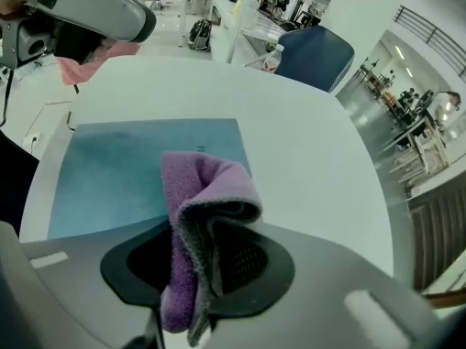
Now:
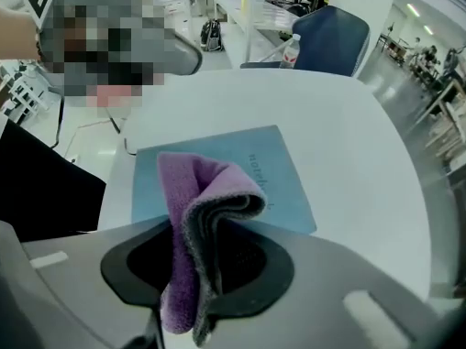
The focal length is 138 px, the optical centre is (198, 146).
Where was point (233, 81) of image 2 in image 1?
[202, 70]
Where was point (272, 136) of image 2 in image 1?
[229, 130]
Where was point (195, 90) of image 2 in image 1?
[159, 72]
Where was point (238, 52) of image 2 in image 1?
[222, 54]
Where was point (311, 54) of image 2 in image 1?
[291, 67]
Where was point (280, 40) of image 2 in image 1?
[265, 52]
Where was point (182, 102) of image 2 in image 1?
[140, 82]
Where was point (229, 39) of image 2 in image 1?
[217, 42]
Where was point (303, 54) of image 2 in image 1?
[283, 65]
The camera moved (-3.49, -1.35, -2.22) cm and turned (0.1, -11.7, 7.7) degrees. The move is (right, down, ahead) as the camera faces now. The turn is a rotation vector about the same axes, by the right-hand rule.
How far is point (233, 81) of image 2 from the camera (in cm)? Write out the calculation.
In image 1: (202, 70)
Lens distortion: too large to triangulate
Estimated depth ≈ 26.4 cm
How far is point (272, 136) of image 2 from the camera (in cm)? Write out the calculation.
In image 1: (229, 130)
Lens distortion: too large to triangulate
Estimated depth ≈ 18.3 cm
